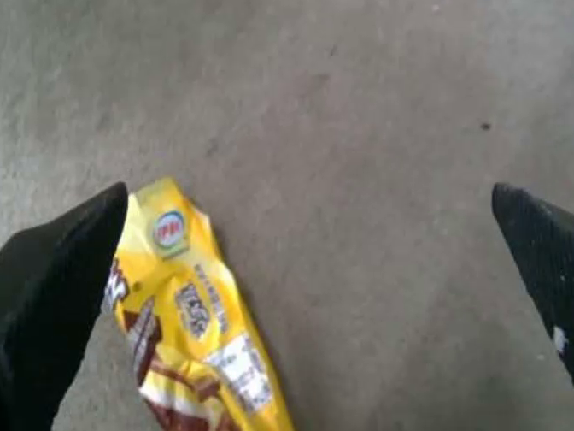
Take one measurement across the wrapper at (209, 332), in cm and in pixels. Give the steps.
True size ≈ 6.7 cm
Endpoints: (133, 366), (250, 314)
Apparent size = √((250 − 133)² + (366 − 314)²) = 128 px
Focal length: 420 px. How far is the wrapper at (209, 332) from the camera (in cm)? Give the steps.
Distance from the camera = focal length × true size / apparent size = 420 × 6.7 / 128 = 22.0 cm
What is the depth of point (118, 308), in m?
0.222
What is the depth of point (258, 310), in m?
0.248
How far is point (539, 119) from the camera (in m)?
0.280
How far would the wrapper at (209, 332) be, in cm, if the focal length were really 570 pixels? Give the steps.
Distance from the camera = focal length × true size / apparent size = 570 × 6.7 / 128 = 29.8 cm
